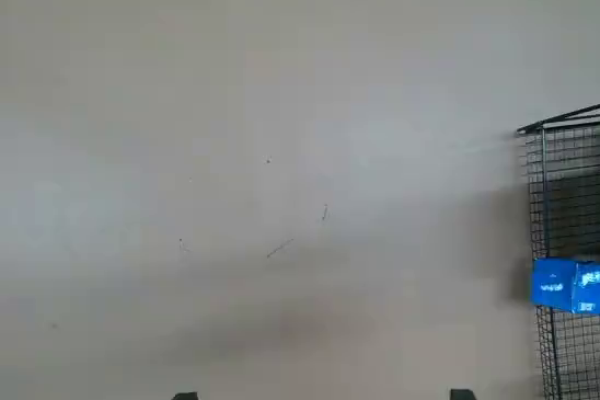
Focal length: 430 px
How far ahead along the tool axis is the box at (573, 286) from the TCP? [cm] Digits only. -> 29.5
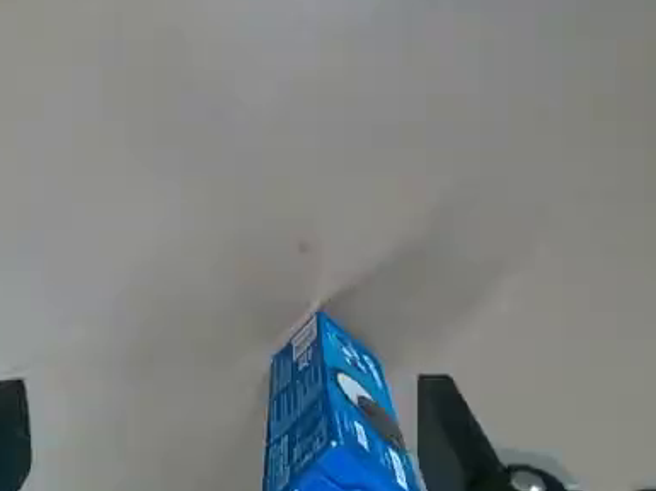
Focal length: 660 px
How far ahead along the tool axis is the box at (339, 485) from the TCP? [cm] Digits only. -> 13.6
